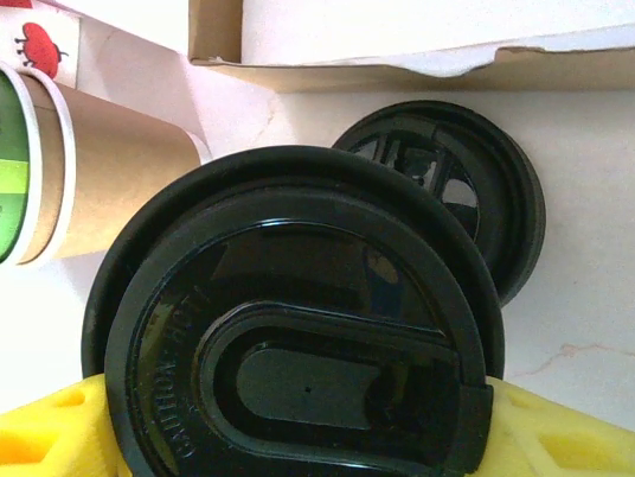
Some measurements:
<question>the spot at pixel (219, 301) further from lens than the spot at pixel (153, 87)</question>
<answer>No.</answer>
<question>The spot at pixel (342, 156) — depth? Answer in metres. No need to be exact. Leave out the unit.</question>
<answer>0.09</answer>
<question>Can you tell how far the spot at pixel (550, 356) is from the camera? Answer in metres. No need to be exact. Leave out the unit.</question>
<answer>0.17</answer>
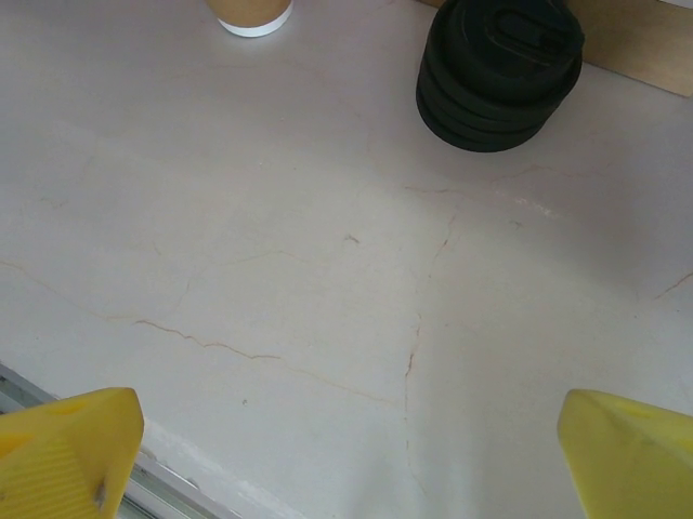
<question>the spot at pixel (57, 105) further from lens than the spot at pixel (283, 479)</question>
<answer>Yes.</answer>
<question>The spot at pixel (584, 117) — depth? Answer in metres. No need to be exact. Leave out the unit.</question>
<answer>0.27</answer>
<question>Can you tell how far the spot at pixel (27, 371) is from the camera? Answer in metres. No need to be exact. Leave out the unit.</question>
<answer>0.27</answer>
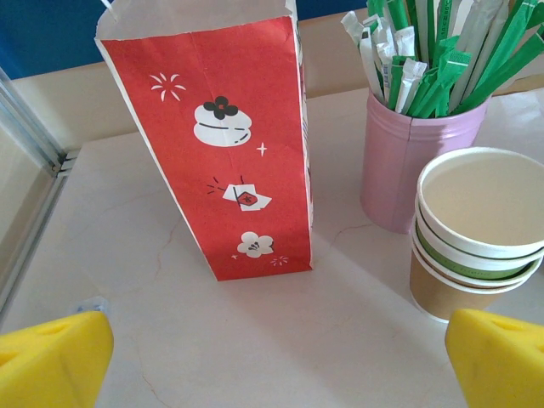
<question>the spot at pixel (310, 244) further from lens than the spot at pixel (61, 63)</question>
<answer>No.</answer>
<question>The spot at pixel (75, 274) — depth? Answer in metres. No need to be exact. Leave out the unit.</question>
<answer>0.41</answer>
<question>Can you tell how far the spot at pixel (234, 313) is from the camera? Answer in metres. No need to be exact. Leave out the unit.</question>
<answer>0.35</answer>
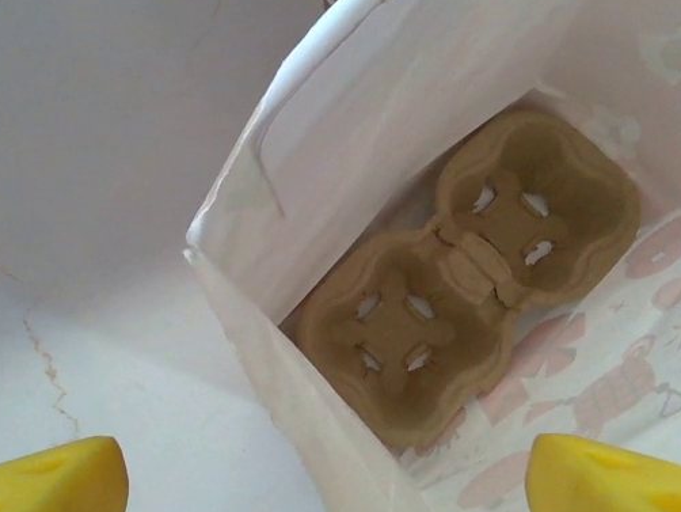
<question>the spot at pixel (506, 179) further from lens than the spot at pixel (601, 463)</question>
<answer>Yes.</answer>
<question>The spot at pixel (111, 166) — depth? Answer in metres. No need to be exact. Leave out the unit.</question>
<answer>0.36</answer>
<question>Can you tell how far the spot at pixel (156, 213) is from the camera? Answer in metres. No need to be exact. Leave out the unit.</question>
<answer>0.35</answer>
